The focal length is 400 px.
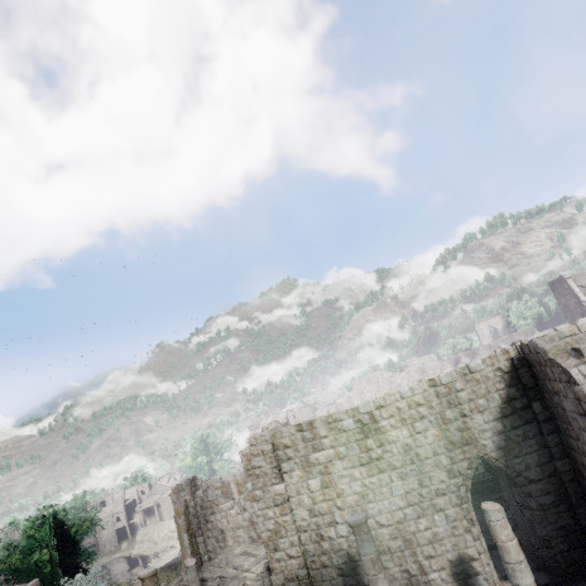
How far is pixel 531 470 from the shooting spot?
1219 cm

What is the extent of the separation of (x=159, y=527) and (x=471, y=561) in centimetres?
6749

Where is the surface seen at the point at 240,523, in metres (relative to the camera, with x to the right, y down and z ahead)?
(-3.20, 14.31, 23.73)

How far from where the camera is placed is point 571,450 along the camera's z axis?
11172 millimetres

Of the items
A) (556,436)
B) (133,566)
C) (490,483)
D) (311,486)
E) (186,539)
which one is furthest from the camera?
(133,566)

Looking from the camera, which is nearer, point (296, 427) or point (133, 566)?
point (296, 427)

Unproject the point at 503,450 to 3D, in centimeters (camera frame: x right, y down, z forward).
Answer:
(680, 516, 1257)

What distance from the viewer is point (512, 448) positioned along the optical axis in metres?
12.5

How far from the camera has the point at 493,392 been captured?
13046 millimetres

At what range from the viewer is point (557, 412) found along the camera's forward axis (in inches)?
446

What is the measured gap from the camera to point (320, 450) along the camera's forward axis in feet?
46.4

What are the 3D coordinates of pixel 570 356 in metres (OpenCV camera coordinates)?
(6.72, 1.61, 9.60)

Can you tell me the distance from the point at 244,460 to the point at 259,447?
0.75 metres

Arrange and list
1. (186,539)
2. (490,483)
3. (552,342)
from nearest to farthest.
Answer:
(552,342) < (490,483) < (186,539)

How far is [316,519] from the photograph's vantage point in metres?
13.6

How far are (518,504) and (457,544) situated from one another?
2.39 metres

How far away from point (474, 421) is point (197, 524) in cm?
1925

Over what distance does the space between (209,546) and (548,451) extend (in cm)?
2067

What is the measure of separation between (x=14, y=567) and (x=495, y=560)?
32.9m

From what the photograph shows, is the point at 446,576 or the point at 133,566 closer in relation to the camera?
the point at 446,576

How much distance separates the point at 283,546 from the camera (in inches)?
529

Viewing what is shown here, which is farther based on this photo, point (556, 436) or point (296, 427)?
point (296, 427)

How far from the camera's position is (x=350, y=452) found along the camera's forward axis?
13.9m
